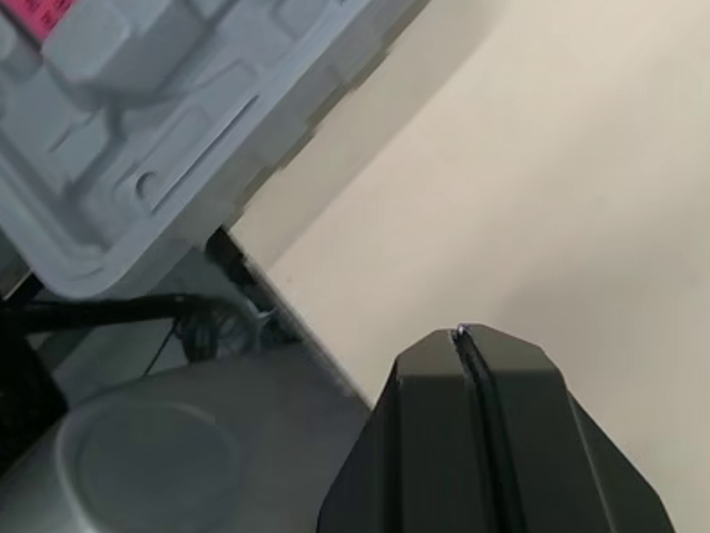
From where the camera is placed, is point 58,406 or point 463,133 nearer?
point 463,133

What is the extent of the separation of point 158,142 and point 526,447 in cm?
13.2

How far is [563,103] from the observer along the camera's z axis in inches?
5.90

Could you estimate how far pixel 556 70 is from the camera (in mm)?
151

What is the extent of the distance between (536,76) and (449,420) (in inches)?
4.14

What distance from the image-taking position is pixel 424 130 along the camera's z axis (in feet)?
0.522

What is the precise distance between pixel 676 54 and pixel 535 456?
112 millimetres

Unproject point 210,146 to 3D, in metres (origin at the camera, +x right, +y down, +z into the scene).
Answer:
(-0.031, -0.026, 0.153)

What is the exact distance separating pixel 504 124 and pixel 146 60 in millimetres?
87

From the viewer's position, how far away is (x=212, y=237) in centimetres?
17.5

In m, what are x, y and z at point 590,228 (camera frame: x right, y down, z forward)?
(0.049, -0.008, 0.144)

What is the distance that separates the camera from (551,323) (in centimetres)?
14.3

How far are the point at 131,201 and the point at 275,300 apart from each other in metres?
0.041

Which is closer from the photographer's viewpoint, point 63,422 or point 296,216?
point 296,216

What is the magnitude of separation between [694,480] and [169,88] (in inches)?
5.69

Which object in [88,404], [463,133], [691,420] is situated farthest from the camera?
[88,404]

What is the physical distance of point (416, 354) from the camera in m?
0.083

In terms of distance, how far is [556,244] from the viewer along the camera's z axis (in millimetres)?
146

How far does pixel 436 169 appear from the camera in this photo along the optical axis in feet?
0.514

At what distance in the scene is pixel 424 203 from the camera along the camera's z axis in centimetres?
15.6

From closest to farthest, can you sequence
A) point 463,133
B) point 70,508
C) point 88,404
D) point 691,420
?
point 691,420 → point 463,133 → point 70,508 → point 88,404

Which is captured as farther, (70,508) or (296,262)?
(70,508)

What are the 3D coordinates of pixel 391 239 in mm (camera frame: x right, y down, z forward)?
(8, -6, 158)
